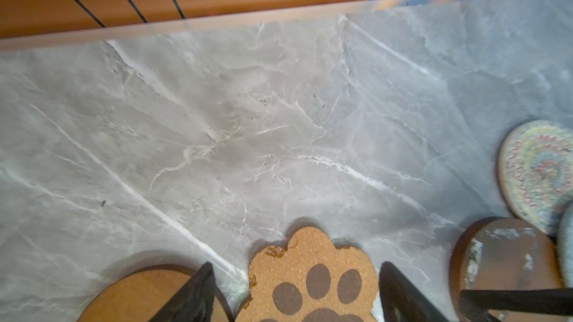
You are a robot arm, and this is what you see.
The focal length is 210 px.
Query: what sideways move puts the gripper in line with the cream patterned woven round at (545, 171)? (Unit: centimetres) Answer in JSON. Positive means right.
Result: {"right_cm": 24.5}
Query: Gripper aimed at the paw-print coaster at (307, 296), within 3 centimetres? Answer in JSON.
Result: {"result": false}
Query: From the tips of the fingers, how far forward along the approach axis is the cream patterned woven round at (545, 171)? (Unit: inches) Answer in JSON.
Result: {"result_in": 4.6}
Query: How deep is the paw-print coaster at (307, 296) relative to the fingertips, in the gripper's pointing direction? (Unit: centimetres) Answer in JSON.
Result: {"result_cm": 4.1}
